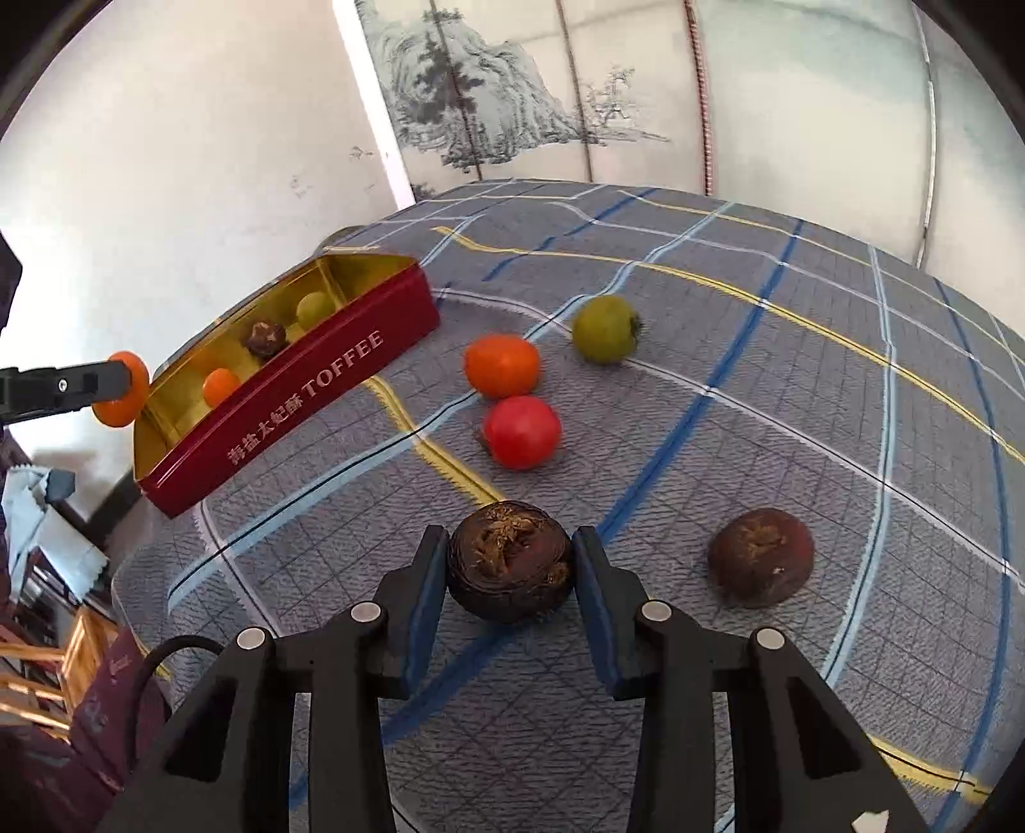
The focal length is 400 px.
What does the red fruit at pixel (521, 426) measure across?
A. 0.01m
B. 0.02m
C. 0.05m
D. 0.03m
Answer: D.
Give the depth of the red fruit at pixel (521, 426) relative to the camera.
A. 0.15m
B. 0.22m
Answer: A.
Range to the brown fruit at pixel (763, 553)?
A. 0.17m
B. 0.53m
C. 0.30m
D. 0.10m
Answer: D.
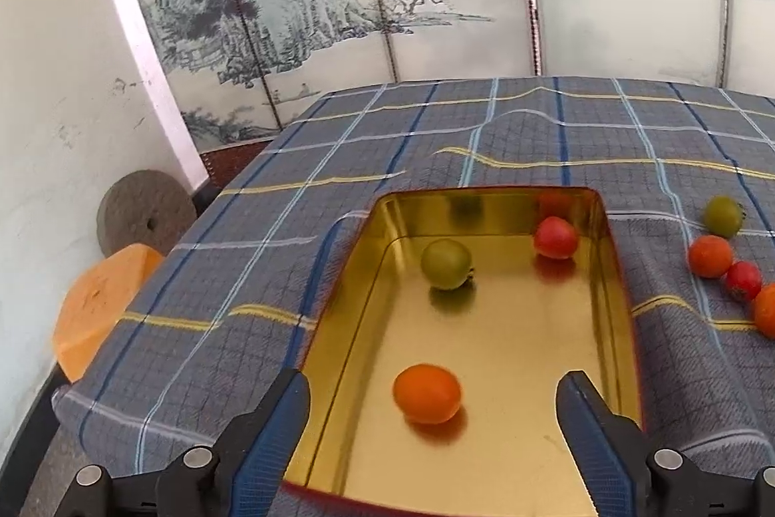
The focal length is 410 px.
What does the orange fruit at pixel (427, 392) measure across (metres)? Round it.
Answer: 0.04m
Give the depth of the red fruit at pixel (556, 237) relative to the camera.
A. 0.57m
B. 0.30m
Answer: B.
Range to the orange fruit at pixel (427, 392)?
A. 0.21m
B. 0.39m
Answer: A.
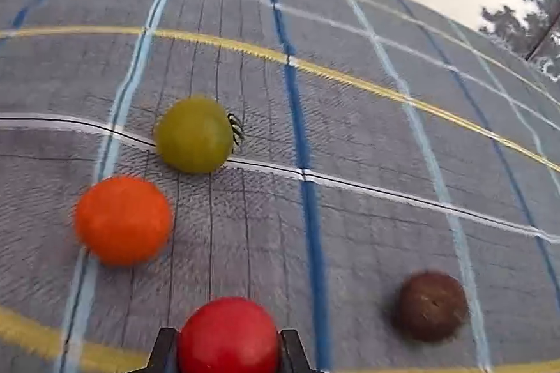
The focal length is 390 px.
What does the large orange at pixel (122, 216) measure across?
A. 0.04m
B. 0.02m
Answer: A.
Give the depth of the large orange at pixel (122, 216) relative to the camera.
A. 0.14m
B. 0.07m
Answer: A.
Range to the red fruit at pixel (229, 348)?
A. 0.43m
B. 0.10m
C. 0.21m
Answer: B.
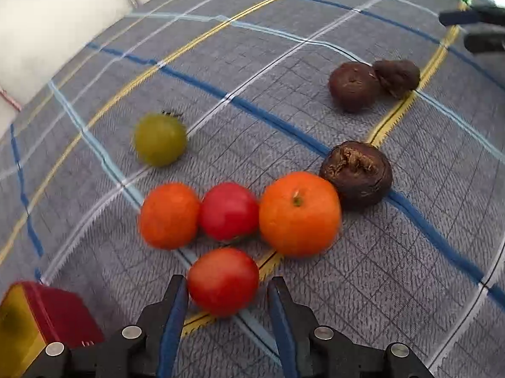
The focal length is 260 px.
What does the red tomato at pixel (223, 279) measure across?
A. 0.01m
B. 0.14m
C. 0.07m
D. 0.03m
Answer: D.
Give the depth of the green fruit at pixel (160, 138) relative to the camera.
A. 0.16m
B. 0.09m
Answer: A.
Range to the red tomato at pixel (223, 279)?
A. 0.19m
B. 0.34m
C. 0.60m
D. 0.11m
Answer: D.
